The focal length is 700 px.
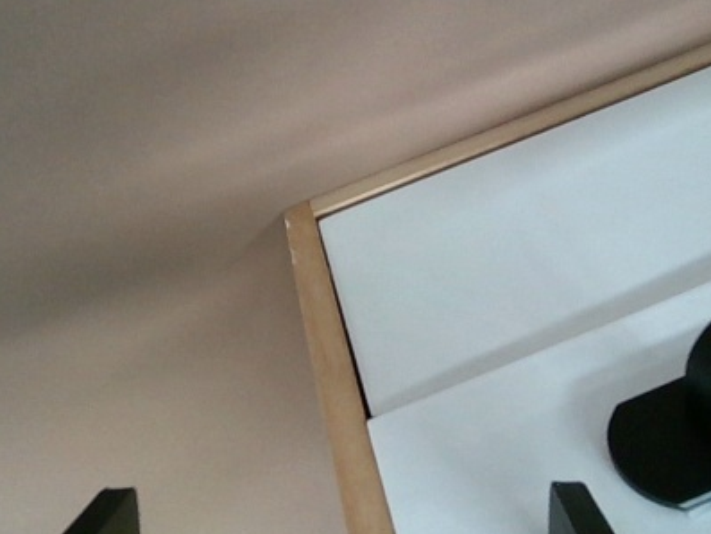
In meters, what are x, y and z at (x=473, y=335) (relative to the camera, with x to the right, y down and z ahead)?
(0.037, 0.021, 0.215)

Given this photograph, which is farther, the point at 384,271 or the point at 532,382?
the point at 384,271

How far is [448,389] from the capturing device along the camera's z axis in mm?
198

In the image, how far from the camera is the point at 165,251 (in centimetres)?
28.0

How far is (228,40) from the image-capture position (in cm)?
23.3

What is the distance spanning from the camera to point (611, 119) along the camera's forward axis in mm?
264

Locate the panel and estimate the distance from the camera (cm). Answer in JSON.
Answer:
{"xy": [529, 515], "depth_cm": 16.7}

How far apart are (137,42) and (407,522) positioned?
169 mm

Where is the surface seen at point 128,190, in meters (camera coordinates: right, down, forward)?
(-0.084, -0.028, 0.260)

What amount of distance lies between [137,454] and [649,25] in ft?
0.989

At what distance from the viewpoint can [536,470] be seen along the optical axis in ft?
0.570

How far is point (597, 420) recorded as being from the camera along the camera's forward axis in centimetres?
17.8

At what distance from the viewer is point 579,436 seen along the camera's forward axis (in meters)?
0.177

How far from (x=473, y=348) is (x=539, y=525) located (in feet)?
0.198

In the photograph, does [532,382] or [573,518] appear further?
[532,382]

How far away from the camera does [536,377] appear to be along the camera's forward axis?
7.55 inches

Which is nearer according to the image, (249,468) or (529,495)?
(529,495)

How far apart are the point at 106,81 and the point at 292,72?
0.062 m
